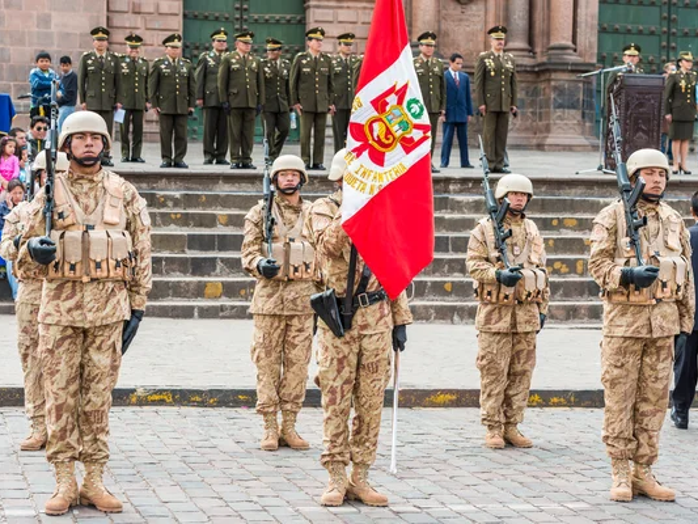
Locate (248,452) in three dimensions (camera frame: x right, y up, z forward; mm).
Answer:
(-727, -1373, 10172)

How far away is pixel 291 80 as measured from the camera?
21.1 m

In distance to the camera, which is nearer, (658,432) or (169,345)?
(658,432)

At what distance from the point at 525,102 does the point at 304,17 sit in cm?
492

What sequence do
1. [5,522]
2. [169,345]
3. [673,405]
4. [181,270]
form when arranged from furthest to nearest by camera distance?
1. [181,270]
2. [169,345]
3. [673,405]
4. [5,522]

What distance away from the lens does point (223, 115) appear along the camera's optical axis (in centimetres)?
2195

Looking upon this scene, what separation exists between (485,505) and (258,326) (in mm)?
2775

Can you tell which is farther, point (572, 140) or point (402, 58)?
point (572, 140)

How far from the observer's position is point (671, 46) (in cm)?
3122

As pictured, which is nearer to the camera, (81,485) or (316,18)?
(81,485)

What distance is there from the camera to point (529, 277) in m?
10.8

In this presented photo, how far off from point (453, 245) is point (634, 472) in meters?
9.65

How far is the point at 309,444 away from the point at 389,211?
252 cm

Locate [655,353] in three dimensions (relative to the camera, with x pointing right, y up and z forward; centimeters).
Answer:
(197, -59, 909)

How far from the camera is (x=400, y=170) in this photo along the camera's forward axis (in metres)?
8.85

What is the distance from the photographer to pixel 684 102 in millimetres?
23232

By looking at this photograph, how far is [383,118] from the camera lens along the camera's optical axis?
8898mm

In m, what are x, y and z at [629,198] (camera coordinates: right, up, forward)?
(1.79, 0.41, 9.04)

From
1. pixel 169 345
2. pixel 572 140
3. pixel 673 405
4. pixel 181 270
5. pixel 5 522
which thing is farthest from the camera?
pixel 572 140

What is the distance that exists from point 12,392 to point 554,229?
955 cm

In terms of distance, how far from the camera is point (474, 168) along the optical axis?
22468mm

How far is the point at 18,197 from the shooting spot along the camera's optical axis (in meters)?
16.4

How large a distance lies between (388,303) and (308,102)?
12750mm
